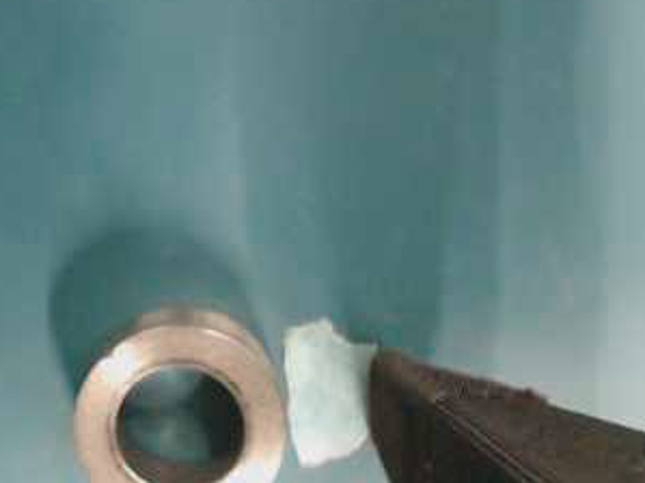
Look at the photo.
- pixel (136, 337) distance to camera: 15 cm
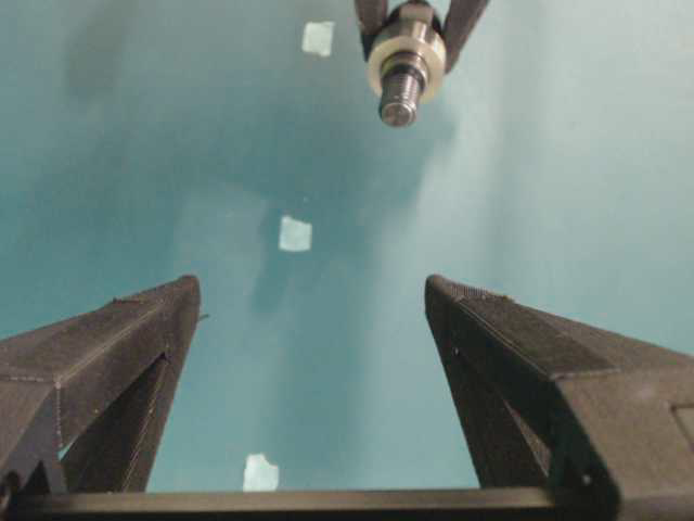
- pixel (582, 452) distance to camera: 8 cm
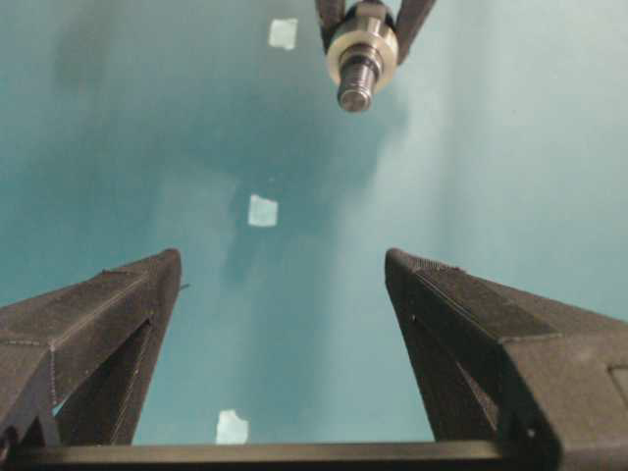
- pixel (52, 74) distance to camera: 26 cm
